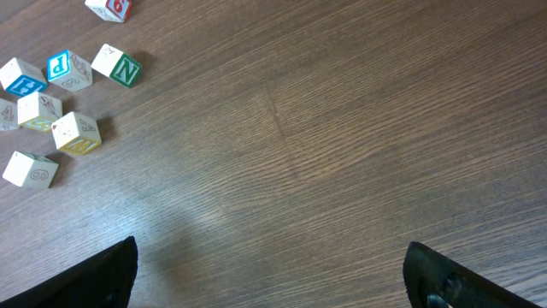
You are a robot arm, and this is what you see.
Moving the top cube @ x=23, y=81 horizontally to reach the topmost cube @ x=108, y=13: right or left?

right

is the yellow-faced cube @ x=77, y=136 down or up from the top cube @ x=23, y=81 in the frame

down

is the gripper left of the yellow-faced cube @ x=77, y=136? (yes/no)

no

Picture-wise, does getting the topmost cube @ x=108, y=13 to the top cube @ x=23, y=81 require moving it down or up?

down

